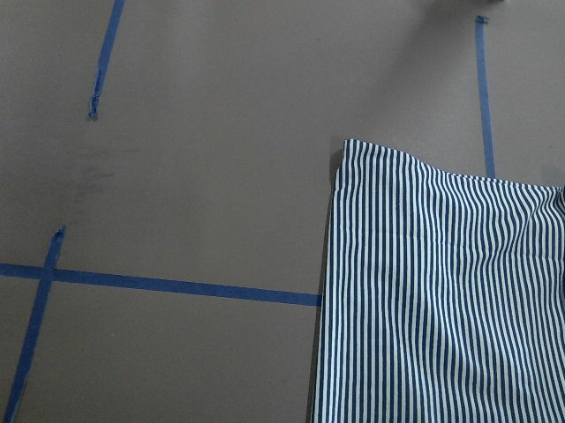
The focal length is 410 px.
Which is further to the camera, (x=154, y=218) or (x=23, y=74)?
(x=23, y=74)

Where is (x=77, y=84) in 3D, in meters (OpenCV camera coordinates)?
(-0.196, -0.124, 0.390)

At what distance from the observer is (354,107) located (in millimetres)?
422

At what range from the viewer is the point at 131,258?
1.143 ft

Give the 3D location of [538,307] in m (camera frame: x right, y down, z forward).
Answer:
(0.238, 0.087, 0.380)

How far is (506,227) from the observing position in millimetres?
397

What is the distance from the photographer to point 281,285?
1.173ft

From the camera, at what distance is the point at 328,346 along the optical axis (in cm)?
34.5

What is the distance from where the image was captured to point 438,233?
0.388 meters

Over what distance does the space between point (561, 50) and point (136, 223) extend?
0.513 meters

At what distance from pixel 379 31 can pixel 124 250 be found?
0.353m

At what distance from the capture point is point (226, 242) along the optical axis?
1.190 ft

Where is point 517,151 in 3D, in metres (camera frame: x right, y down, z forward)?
(0.248, -0.066, 0.432)

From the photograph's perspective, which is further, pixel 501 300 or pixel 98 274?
pixel 501 300

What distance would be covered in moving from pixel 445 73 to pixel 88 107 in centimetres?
36.9

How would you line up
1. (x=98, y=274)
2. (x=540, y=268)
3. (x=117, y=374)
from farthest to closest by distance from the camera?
1. (x=540, y=268)
2. (x=98, y=274)
3. (x=117, y=374)

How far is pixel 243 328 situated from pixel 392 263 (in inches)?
5.70

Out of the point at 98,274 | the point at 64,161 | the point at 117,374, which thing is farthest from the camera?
the point at 64,161

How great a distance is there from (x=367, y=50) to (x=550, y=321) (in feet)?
1.064

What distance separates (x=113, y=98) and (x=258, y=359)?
0.275m

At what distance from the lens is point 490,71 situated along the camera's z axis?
45.8cm

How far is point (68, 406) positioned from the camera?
31.0cm

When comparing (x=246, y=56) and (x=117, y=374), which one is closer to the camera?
(x=117, y=374)
